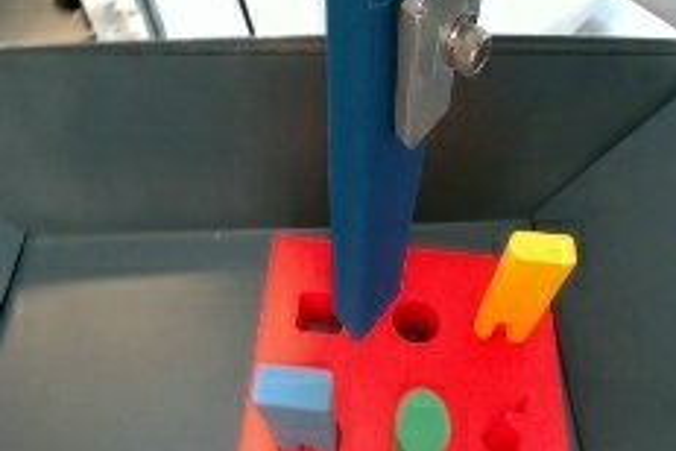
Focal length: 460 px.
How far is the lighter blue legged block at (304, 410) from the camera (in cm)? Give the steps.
True span ~ 4.0 cm
Opposite edges: (258, 410), (332, 410)
Span in pixels = 332 - 258 = 74 px
Distance from the camera = focal length * true span / span in pixels = 460 * 4.0 / 74 = 24.9 cm
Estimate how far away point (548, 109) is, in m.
0.394
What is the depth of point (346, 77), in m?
0.142
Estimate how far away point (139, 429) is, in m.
0.366
